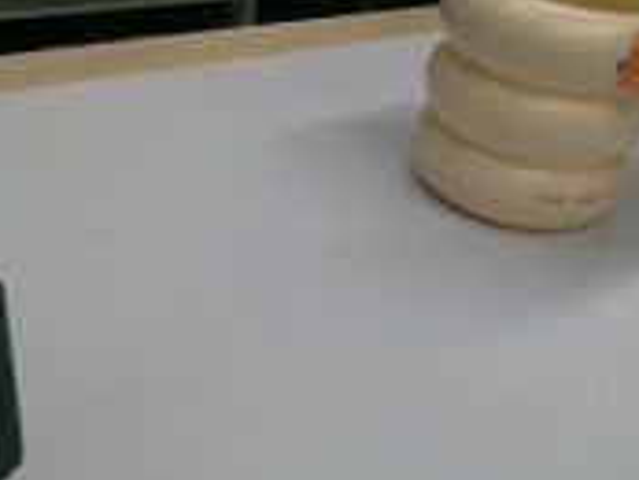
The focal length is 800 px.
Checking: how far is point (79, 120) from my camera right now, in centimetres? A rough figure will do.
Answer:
39 centimetres
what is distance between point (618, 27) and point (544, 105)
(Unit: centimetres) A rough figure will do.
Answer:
4 centimetres
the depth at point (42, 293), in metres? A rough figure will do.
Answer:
0.28 metres
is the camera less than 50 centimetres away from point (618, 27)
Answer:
yep
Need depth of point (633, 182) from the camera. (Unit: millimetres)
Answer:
422 millimetres
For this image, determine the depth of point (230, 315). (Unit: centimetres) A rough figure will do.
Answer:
28 centimetres
